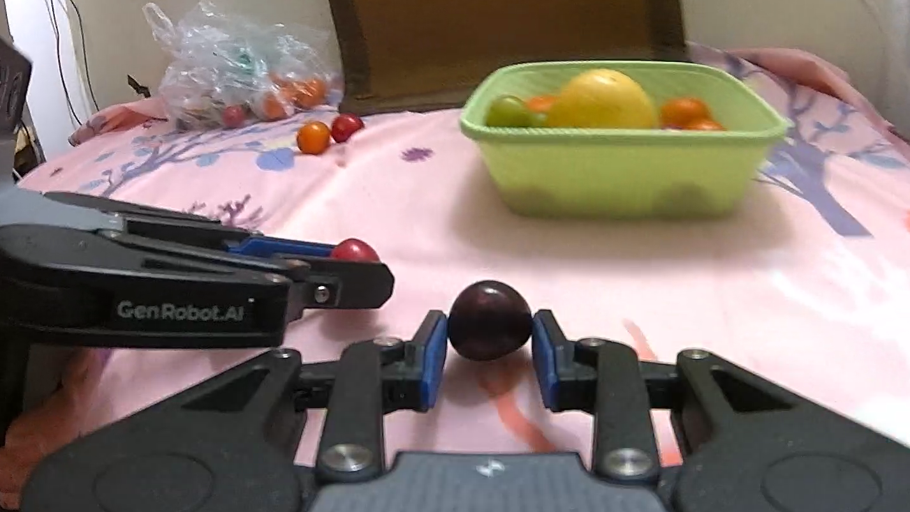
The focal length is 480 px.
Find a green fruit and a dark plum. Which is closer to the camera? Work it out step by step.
Green fruit: pixel (506, 112), depth ≈ 27.4 cm
Dark plum: pixel (489, 316), depth ≈ 13.6 cm
Depths: 13.6 < 27.4
Closer to the camera: dark plum
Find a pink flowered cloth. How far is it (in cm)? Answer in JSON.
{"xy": [850, 285], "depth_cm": 17.2}
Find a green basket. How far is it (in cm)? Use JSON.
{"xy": [546, 172], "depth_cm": 23.3}
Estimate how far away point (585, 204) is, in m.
0.244
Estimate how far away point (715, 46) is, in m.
0.451
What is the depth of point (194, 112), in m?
0.523
